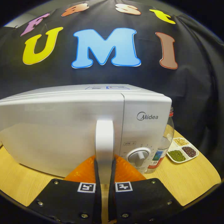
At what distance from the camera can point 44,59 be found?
41.0 cm

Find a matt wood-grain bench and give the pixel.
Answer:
(189, 180)

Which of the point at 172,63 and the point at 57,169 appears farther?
the point at 172,63

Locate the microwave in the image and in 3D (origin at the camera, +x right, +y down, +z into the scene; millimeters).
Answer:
[146,121], at (43, 13, 122)

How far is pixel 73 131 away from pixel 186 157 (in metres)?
0.374

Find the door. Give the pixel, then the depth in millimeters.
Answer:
[58,133], 117 millimeters

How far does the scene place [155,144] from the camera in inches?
5.64

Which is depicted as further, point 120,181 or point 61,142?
point 61,142

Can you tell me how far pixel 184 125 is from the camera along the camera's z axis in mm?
536

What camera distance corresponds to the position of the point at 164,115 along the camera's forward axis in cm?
12.1

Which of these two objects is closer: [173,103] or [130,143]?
[130,143]

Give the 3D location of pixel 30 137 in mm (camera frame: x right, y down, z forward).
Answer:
(-129, 44, 119)

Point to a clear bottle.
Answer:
(165,137)

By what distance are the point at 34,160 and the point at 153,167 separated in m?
0.286

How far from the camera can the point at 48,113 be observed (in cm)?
10.5

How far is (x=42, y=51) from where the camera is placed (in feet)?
1.267

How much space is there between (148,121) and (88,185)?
104 millimetres

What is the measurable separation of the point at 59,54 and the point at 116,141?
0.567m

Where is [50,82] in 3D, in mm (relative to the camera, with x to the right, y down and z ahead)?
(-327, -186, 461)

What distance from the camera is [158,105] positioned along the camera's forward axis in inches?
4.53

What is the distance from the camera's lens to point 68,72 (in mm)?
452
